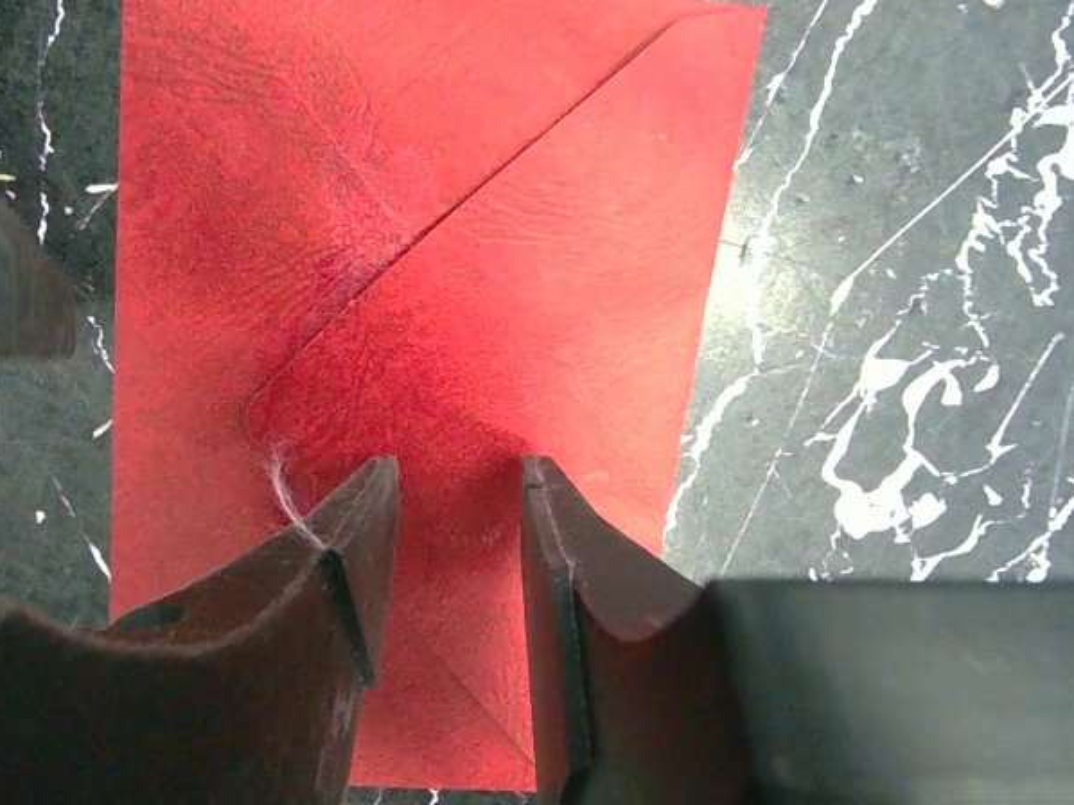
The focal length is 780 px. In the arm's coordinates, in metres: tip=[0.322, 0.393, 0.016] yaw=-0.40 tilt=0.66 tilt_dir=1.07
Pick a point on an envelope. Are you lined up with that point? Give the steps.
Envelope: at (433, 132)
Going straight down, the gripper lands at: (453, 468)
Error right in the image: about -0.003 m
Error up in the image: about 0.063 m
Image right, in the arm's axes = (cos(yaw), sin(yaw)) = (cos(-0.40), sin(-0.40)) = (0.921, -0.389)
Image up, in the arm's axes = (-sin(yaw), cos(yaw)) = (0.389, 0.921)
Move = error right * image right + error up * image up = -0.003 * (0.921, -0.389) + 0.063 * (0.389, 0.921) = (0.022, 0.059) m
Goal = tip + move = (0.322, 0.393) + (0.022, 0.059) = (0.344, 0.452) m
Distance to move = sqrt(0.022^2 + 0.059^2) = 0.063 m
Lined up (within 0.02 m)? 0.063 >= 0.02, so no
